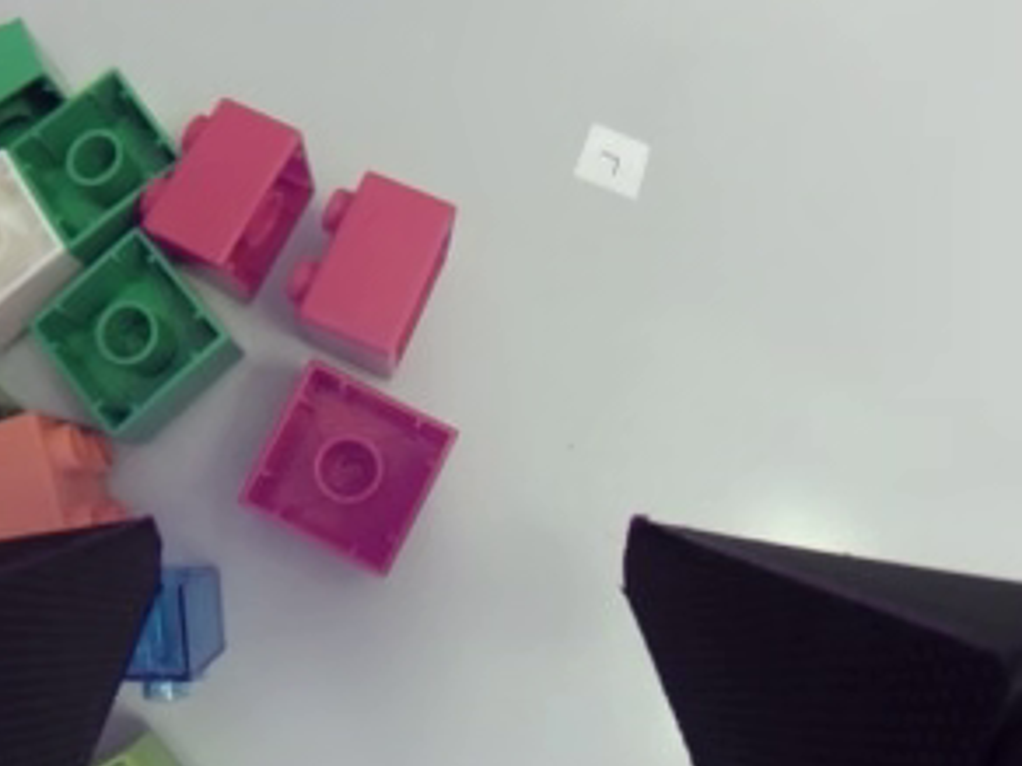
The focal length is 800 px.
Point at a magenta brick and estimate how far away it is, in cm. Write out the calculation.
Position in the image: (348, 466)
Edges: (275, 432), (422, 505)
Apparent span = sqrt((422 - 275)^2 + (505 - 432)^2) = 164 px
Physical span ≈ 3.1 cm
Distance = focal length * physical span / apparent span = 800 * 3.1 / 164 = 15.1 cm
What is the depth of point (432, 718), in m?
0.160
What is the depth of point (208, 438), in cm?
17.2
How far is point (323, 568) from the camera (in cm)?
16.7
